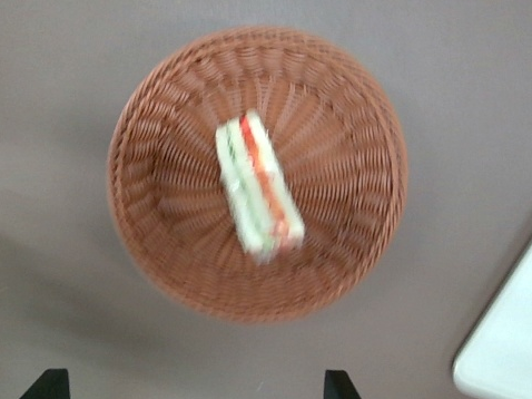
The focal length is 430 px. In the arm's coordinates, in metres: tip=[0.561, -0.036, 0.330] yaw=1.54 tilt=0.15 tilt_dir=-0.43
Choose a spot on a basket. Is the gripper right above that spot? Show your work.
Basket: pixel (329, 117)
Where the gripper would land: (232, 218)
Error right in the picture ≈ 0.096 m
Error up in the picture ≈ 0.082 m
Picture right, in the arm's axes = (cos(yaw), sin(yaw)) = (cos(1.54), sin(1.54)) = (0.031, 1.000)
Picture up, in the arm's axes = (-sin(yaw), cos(yaw)) = (-1.000, 0.031)
Move = error right * picture right + error up * picture up = 0.096 * (0.031, 1.000) + 0.082 * (-1.000, 0.031) = (-0.079, 0.099) m
Goal = tip + move = (0.561, -0.036) + (-0.079, 0.099) = (0.482, 0.063) m
Length of the move = sqrt((-0.079)^2 + 0.099^2) = 0.127 m
Lined up (within 0.02 m)? 0.127 >= 0.02, so no
